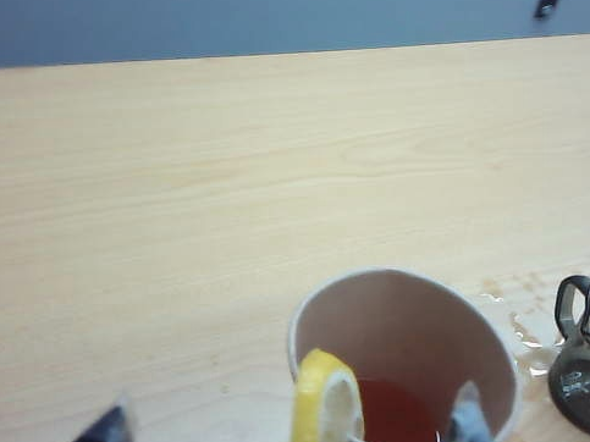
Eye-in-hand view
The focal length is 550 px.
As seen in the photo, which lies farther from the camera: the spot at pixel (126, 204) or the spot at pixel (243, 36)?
the spot at pixel (243, 36)
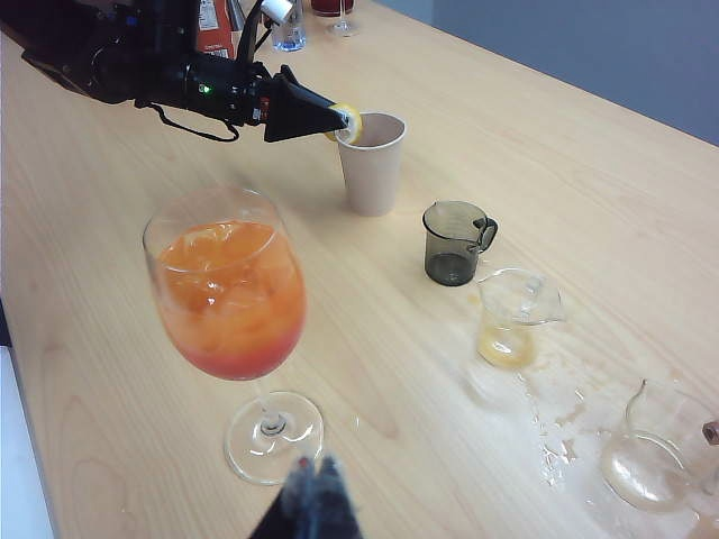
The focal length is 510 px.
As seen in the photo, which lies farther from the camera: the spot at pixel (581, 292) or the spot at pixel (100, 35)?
the spot at pixel (581, 292)
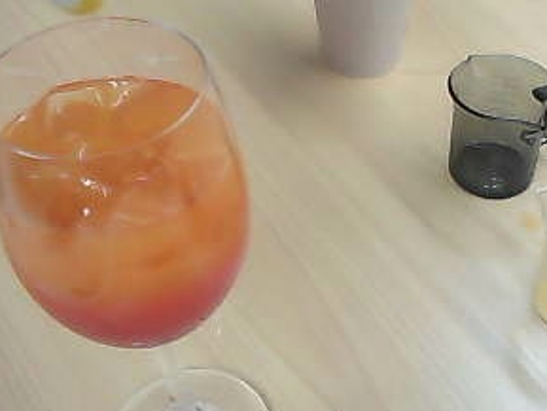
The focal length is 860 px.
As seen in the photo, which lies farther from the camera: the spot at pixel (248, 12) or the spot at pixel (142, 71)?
the spot at pixel (248, 12)
